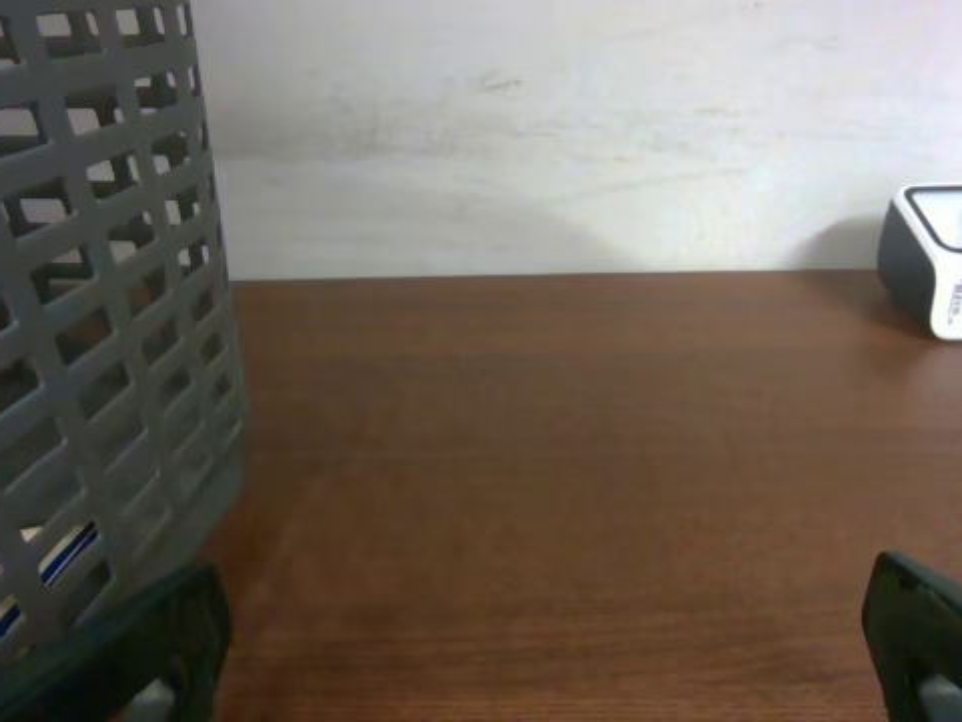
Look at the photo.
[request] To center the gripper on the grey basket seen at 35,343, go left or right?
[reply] Left!
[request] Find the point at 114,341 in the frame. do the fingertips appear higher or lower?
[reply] Lower.
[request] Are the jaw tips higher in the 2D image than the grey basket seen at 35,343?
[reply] No.
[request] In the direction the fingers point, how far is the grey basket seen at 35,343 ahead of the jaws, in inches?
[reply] 4 in forward.
